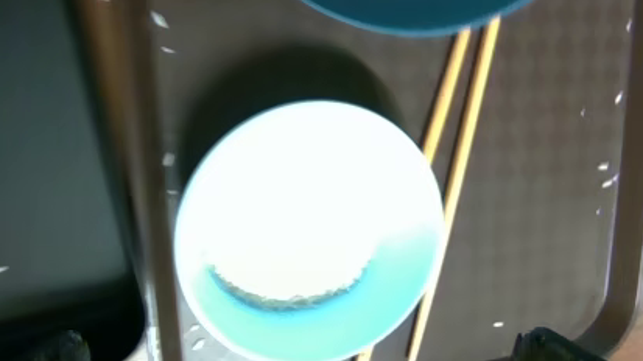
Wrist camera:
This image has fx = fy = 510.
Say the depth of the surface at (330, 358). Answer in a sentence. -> The depth of the surface at (330, 358) is 9.5 inches.
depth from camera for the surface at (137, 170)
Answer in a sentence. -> The photo places the surface at (137, 170) at a depth of 9.1 inches.
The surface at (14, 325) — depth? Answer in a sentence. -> From the viewpoint of this photo, the surface at (14, 325) is 9.2 inches away.
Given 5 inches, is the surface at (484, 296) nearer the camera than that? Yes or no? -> no
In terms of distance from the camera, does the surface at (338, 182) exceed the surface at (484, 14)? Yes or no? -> yes
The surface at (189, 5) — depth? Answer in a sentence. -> The camera sees the surface at (189, 5) at a depth of 9.0 inches.
